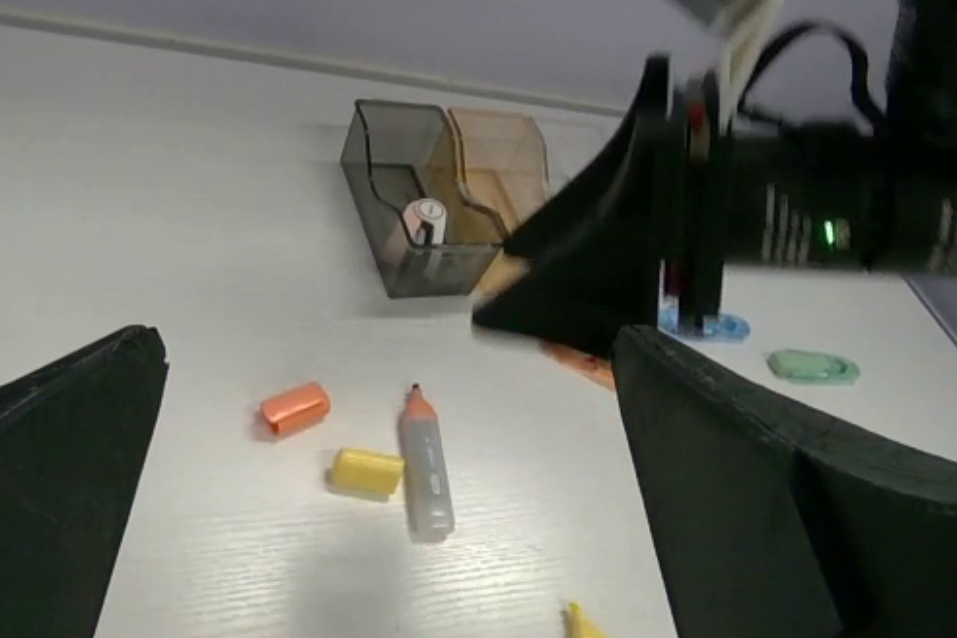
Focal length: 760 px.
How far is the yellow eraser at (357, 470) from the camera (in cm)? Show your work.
True size ≈ 4.1 cm
Edges: (333, 466), (400, 478)
Apparent size = √((400 - 333)² + (478 - 466)²) = 68 px
Depth = focal length · true size / apparent size = 760 · 4.1 / 68 = 45.8 cm
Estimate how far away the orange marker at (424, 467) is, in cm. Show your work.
True size ≈ 10.0 cm
Edges: (413, 386), (435, 540)
Apparent size = √((435 - 413)² + (540 - 386)²) = 156 px
Depth = focal length · true size / apparent size = 760 · 10.0 / 156 = 48.7 cm
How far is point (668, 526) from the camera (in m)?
0.12
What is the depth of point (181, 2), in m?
0.70
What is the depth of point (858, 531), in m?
0.07
